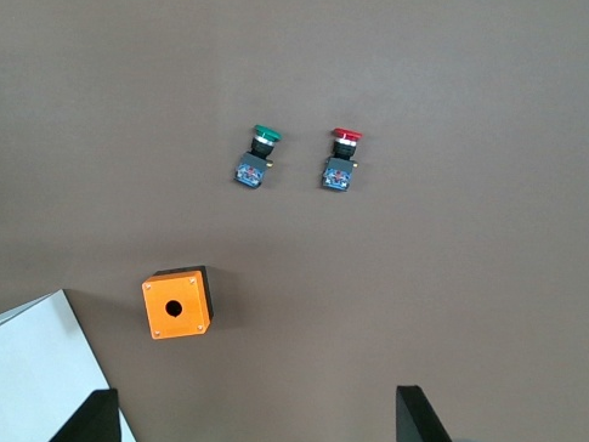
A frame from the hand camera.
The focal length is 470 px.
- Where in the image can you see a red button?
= (343, 158)
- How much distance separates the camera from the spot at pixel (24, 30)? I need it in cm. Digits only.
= 62.0
